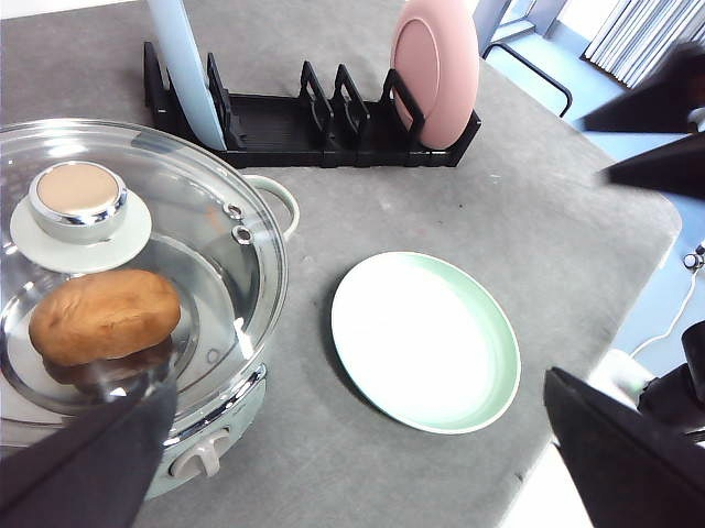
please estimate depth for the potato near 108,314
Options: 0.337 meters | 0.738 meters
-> 0.337 meters
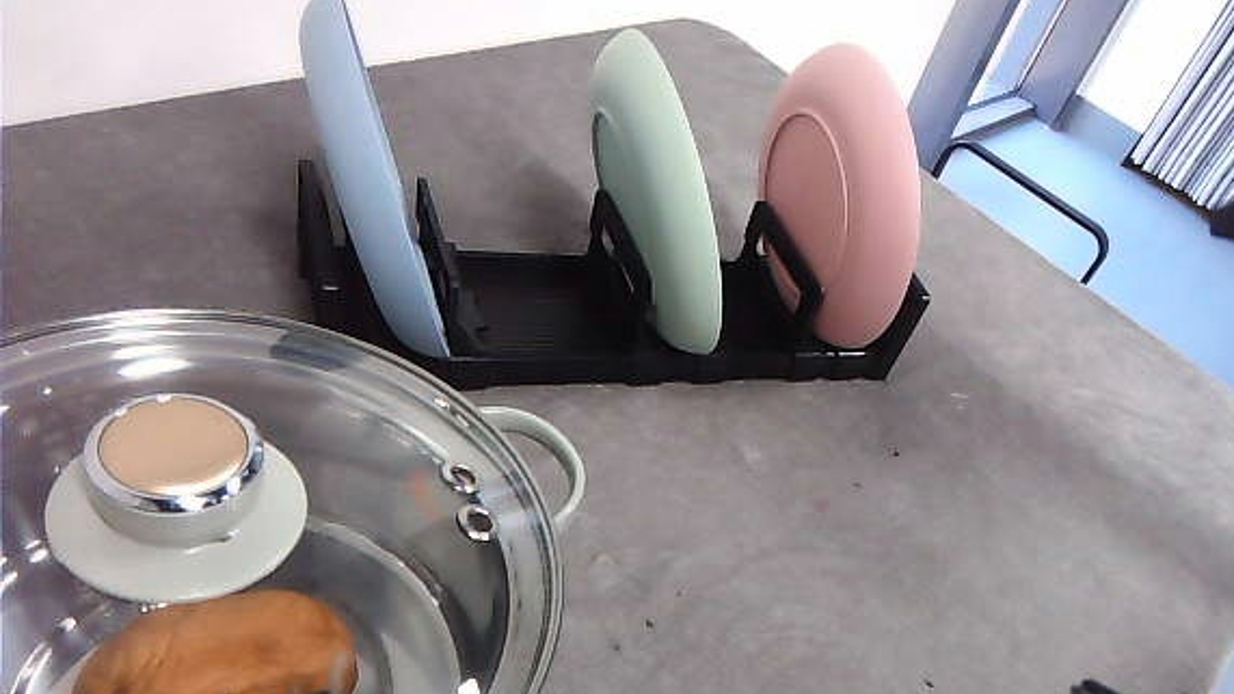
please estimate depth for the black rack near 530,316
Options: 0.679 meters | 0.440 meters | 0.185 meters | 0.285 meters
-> 0.679 meters
